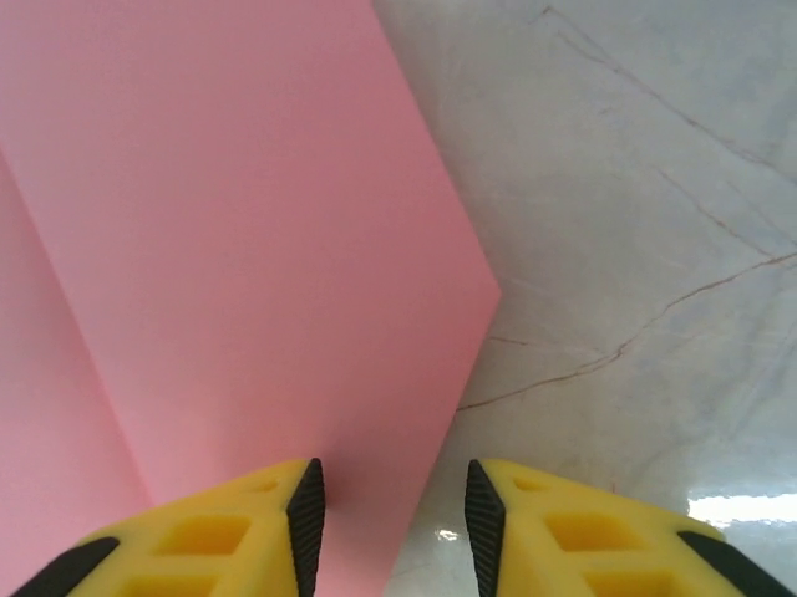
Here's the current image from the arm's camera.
* **three-part fingertip move to the sheet near <248, 224>:** Left: 2.8 cm, then up: 4.4 cm, then forward: 2.3 cm
